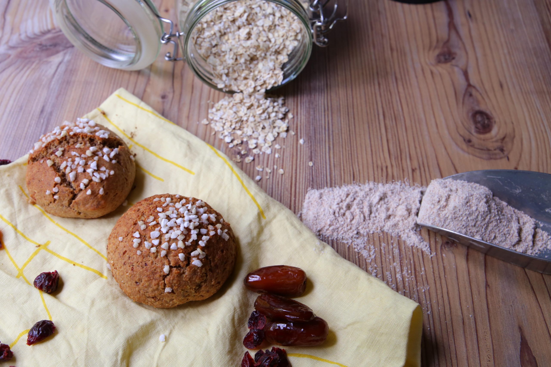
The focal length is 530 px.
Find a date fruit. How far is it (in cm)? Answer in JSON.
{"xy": [277, 280], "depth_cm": 33.8}
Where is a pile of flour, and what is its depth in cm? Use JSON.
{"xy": [365, 213], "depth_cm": 38.6}
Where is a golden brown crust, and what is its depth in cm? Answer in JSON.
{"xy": [180, 272], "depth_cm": 32.8}
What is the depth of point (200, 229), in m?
0.338
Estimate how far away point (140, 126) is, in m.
0.409
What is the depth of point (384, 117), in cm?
43.8
